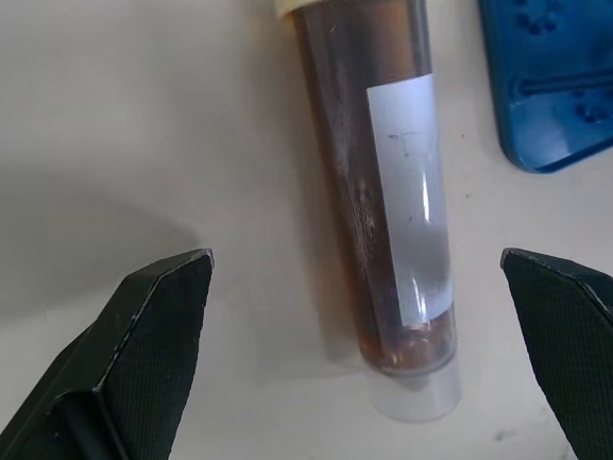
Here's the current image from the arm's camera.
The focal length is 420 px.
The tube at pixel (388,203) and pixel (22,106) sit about 8.2cm from each other.
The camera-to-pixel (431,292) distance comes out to 10.7cm.
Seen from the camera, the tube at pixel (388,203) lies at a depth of 9.6cm.
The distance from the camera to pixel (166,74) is 9.7cm.
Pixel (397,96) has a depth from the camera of 8.8cm.
